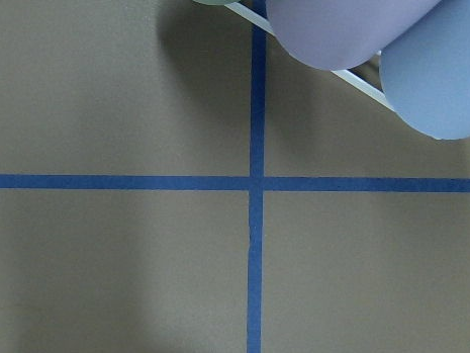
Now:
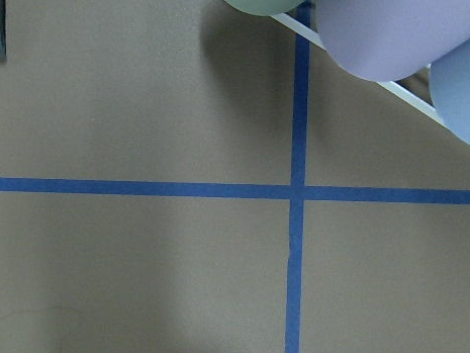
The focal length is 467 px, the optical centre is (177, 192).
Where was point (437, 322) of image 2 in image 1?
[395, 309]
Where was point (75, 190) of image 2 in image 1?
[32, 185]
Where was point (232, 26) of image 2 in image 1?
[189, 17]
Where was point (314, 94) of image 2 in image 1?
[272, 85]
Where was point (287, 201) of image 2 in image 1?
[246, 192]
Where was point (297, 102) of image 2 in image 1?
[255, 93]
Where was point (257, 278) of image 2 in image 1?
[218, 270]
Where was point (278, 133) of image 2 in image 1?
[236, 124]
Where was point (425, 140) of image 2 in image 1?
[380, 129]
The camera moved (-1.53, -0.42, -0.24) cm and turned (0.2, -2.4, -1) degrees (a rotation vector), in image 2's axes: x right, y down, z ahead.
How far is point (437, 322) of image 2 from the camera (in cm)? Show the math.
Same point in image 1: (395, 309)
Lens distortion: small
Without the rotation = (395, 309) rotated by (-0.2, 2.4, 1) degrees = (417, 317)
Parallax in x = 417 - 437 = -20 px
Pixels from centre = 417 - 177 = 240 px
Depth = (focal length * move right - pixels from centre * move ahead) / parallax = (467 * (-1.53) - 240 * (-0.24)) / (-20) = (-714.51 - (-57.6)) / (-20) = -656.91 / (-20) = 32.8 cm
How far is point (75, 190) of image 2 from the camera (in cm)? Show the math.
Same point in image 1: (32, 185)
Lens distortion: small
Without the rotation = (32, 185) rotated by (-0.2, 2.4, 1) degrees = (53, 184)
Parallax in x = 53 - 75 = -22 px
Pixels from centre = 53 - 177 = -124 px
Depth = (focal length * move right - pixels from centre * move ahead) / parallax = (467 * (-1.53) - (-124) * (-0.24)) / (-22) = (-714.51 - 29.76) / (-22) = -744.27 / (-22) = 33.8 cm
